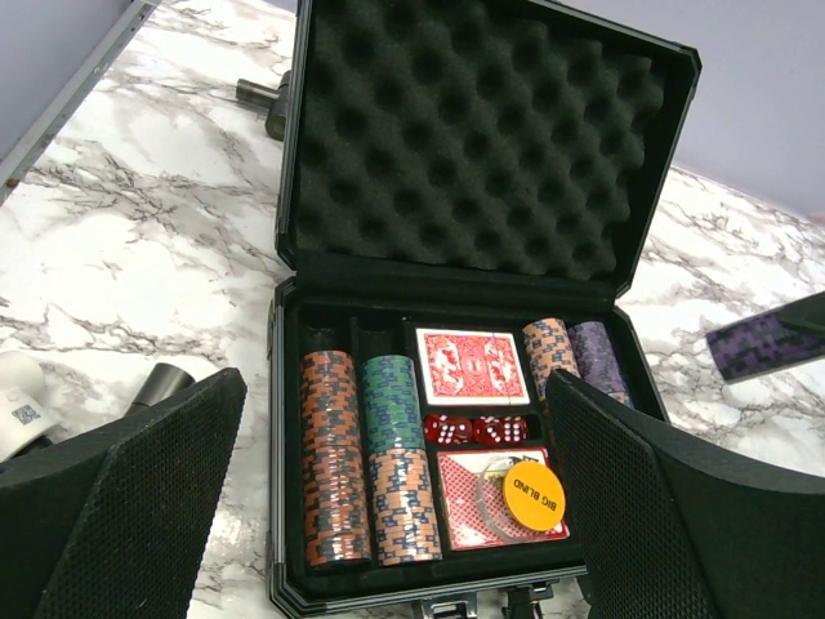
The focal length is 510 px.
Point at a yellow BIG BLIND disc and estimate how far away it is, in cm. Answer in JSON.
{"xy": [534, 493], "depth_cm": 35.1}
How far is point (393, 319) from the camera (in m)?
0.40
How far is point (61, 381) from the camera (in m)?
0.32
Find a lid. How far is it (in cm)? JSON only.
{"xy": [468, 134], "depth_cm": 39.0}
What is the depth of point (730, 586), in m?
0.07
